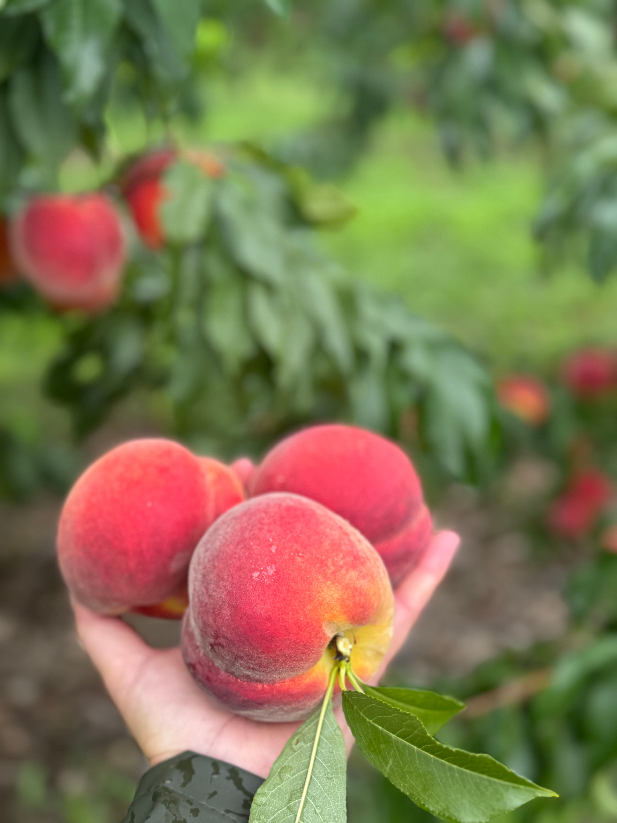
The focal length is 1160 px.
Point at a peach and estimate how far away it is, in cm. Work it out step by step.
Pixel: (282, 605)
Endpoints: (231, 708), (330, 511)
Size in pixels = √((330 - 231)² + (708 - 511)²) = 220 px
True size ≈ 8.2 cm
Distance from the camera = focal length × true size / size in pixels = 1160 × 8.2 / 220 = 43.2 cm
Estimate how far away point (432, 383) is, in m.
0.608
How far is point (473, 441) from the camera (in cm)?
59.7
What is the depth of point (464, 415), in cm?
60.2
